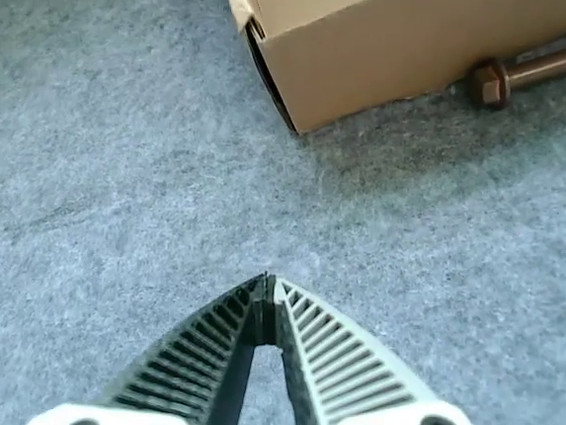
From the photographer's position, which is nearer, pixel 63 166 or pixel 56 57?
pixel 63 166

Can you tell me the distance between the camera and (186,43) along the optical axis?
0.236 metres

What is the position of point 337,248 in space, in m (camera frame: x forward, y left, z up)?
(0.172, -0.021, -0.014)

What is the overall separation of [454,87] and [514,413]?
12.4 cm

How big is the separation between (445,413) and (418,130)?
12.9 cm

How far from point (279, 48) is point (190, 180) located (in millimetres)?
81

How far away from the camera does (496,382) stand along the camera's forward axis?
14.2 cm

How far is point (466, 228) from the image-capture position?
16.2cm

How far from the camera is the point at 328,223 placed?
0.579 ft

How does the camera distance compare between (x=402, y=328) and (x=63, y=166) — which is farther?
(x=63, y=166)

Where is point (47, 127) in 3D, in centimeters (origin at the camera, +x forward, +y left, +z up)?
(24.2, 12.5, 4.5)

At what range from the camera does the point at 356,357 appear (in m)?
0.093

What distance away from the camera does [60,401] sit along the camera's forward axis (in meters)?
0.180

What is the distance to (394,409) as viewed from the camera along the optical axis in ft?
0.251

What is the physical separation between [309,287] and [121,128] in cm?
12.8

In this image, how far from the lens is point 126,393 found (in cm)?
8.3

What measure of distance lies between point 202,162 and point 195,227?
0.032 metres

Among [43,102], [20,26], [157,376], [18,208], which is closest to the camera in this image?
[157,376]

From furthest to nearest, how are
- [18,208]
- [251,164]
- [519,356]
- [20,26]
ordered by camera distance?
1. [20,26]
2. [18,208]
3. [251,164]
4. [519,356]

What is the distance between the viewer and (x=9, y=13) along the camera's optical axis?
0.960 ft

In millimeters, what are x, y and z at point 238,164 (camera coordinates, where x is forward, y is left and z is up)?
(199, 20, 21)

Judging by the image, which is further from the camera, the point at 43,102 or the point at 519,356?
the point at 43,102

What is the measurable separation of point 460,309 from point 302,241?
0.206 feet
